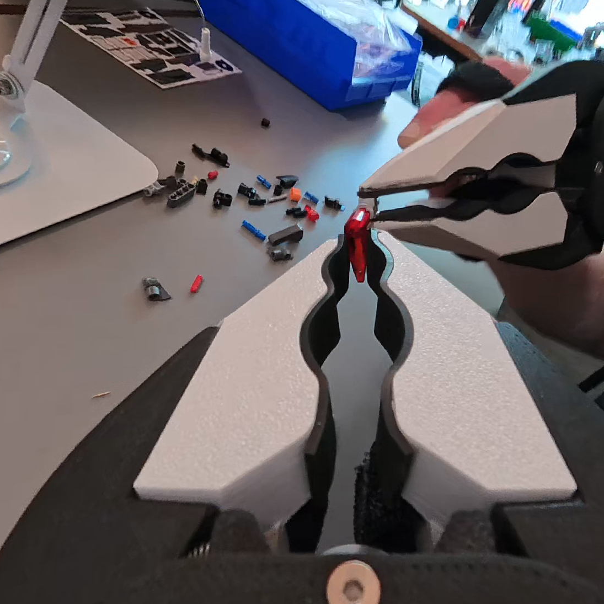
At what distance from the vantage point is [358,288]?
385 millimetres

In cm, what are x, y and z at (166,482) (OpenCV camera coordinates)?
(-1.9, 2.6, 6.9)

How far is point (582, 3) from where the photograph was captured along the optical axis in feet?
14.464

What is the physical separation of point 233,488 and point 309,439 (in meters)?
0.013

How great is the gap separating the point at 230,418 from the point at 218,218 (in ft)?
1.066

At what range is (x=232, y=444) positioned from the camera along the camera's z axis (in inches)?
2.86

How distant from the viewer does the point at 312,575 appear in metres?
0.052

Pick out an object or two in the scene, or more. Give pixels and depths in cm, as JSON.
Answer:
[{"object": "blue bin", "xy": [303, 41], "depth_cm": 58.1}, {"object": "table", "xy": [0, 385], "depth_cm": 24.6}]

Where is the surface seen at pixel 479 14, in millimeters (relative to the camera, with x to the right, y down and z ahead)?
(717, -1150, 1649)

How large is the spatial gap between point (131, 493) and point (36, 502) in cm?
1.3

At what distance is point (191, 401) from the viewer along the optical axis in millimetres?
81

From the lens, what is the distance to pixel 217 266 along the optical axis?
0.348 metres

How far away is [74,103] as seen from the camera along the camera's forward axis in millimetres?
421

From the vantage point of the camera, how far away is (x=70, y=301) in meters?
0.289
